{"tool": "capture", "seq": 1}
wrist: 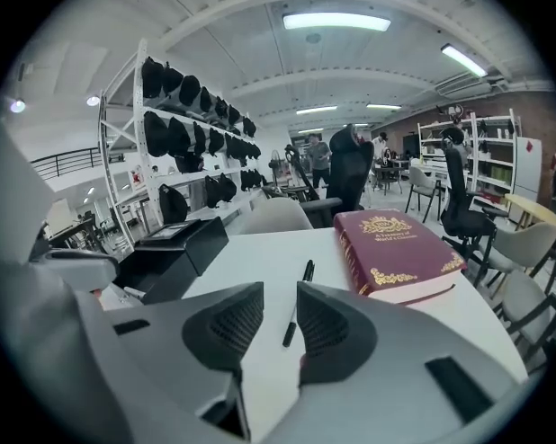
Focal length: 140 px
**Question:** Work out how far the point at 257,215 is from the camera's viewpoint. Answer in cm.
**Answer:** Approximately 67.9 cm

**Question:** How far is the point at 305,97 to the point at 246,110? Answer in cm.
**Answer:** Approximately 172.8 cm

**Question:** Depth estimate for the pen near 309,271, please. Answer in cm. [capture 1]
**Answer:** Approximately 21.0 cm

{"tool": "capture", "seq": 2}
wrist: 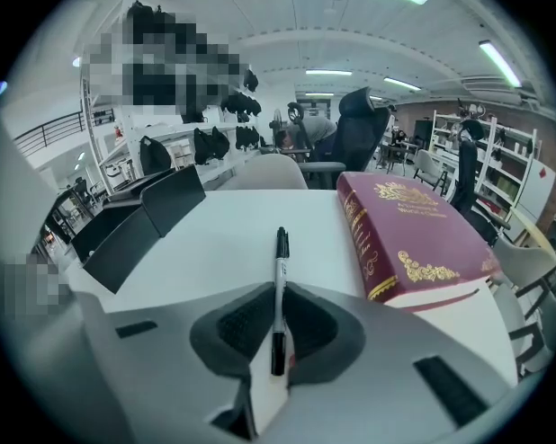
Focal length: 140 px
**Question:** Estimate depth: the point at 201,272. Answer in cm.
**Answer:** Approximately 13.4 cm

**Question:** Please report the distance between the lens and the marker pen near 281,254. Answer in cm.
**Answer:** Approximately 13.4 cm

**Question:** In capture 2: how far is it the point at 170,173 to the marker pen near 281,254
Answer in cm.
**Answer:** Approximately 29.6 cm

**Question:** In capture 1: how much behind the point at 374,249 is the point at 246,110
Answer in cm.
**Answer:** Approximately 298.5 cm

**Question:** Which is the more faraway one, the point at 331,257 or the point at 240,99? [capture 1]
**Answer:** The point at 240,99

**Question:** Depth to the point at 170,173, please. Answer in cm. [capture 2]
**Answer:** Approximately 24.2 cm

